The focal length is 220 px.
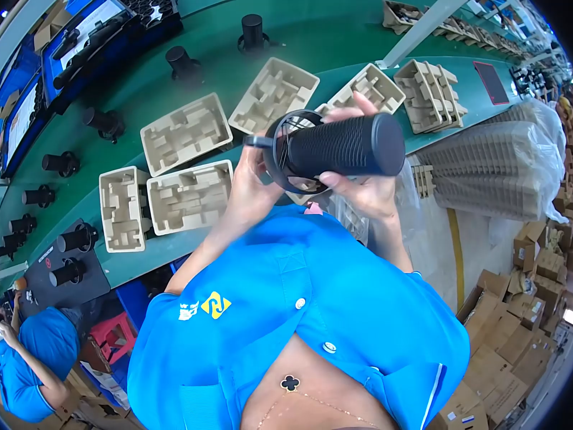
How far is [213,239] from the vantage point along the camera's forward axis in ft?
0.958

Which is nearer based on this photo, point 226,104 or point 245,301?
point 245,301

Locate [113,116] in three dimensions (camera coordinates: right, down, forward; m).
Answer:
(-0.523, -0.309, 0.467)

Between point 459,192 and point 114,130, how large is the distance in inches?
72.52

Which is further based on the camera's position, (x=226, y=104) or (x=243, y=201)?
(x=226, y=104)

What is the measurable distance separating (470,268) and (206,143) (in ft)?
7.719

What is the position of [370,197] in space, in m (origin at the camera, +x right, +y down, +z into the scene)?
(0.089, -0.019, 0.220)

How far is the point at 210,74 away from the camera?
62.7 centimetres

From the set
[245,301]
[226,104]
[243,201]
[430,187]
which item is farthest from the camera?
[430,187]

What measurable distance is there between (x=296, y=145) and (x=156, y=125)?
42.8cm

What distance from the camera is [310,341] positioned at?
0.149 m

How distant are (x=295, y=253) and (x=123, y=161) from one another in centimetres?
64.2

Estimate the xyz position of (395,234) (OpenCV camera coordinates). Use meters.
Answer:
(0.146, 0.025, 0.268)

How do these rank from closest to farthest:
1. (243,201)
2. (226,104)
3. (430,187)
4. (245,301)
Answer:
(245,301)
(243,201)
(226,104)
(430,187)

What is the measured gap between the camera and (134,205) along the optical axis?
1.512ft

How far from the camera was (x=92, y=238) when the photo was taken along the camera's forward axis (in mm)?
501

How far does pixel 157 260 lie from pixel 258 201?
50.3cm

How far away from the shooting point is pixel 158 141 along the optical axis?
500 mm

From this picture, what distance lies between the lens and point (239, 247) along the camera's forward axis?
9.64 inches

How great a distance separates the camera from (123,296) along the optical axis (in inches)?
38.54

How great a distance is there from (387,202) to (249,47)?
60.0 cm

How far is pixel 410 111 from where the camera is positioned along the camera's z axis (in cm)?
60.2
